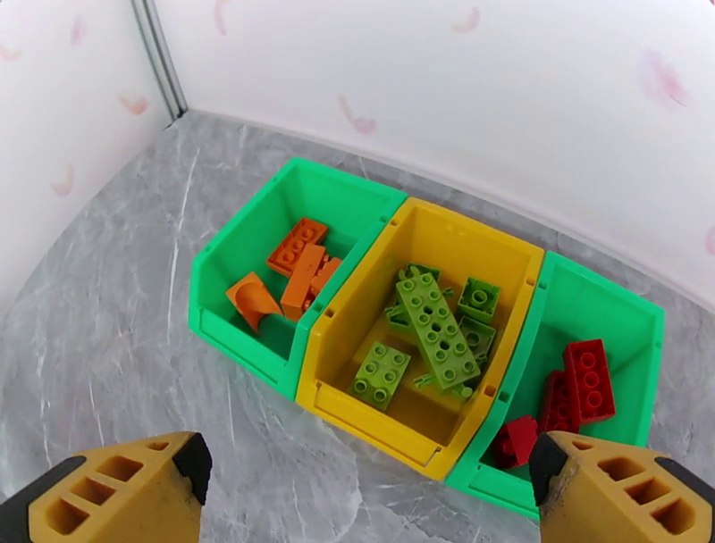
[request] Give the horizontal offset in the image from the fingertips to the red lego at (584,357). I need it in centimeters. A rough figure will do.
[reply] right by 17
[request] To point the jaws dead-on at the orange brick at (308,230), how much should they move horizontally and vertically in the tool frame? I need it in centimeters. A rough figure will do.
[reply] left by 6, down by 5
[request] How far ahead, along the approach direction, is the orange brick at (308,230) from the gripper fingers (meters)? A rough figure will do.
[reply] 0.29
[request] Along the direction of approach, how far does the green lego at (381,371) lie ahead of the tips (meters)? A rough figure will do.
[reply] 0.16
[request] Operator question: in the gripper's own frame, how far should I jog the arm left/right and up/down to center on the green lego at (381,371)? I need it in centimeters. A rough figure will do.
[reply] right by 1, down by 11
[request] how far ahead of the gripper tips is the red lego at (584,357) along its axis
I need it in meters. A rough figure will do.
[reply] 0.13
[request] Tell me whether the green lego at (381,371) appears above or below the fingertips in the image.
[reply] above
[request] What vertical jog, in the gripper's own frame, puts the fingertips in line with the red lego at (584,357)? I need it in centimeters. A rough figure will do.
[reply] down by 9
